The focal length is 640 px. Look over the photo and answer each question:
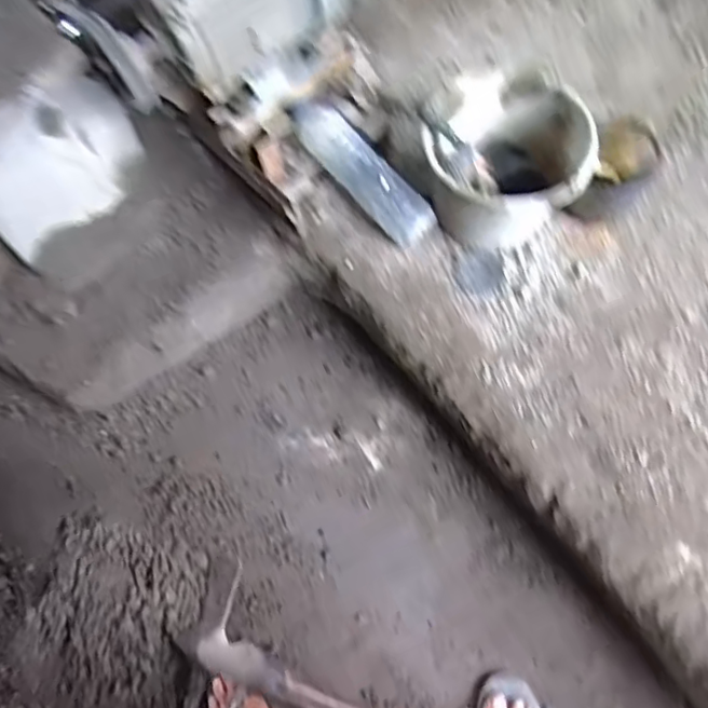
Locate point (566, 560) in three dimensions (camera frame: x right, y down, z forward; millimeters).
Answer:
(362, 353, 1107)

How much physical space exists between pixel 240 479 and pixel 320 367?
10.16 inches

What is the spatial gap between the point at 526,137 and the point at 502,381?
1.369 feet

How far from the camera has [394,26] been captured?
128.6cm

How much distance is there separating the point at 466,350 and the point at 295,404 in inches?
14.11

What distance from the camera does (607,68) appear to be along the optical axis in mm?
1247

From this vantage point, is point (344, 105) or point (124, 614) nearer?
point (124, 614)

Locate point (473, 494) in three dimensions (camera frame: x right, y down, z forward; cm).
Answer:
(21.2, 25.0, 114.6)

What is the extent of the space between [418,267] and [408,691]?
702 mm

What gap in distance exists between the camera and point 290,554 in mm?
1136

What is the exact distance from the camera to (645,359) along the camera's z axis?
103.8cm

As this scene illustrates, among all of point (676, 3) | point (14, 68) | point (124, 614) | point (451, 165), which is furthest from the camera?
point (676, 3)

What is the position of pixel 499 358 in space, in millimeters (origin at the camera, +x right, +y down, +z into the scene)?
(233, 8, 1035)

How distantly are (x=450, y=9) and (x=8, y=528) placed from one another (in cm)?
133.5

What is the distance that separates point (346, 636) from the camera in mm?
1097

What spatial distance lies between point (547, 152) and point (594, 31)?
384 millimetres

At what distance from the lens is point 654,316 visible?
1068 millimetres

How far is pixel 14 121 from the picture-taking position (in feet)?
3.063

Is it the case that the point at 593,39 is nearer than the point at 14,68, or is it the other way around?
the point at 14,68

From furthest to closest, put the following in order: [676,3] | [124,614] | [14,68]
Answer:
[676,3] > [14,68] > [124,614]

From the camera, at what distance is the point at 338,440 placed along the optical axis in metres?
1.190

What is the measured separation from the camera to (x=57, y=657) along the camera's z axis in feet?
2.524

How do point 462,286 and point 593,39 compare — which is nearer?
point 462,286
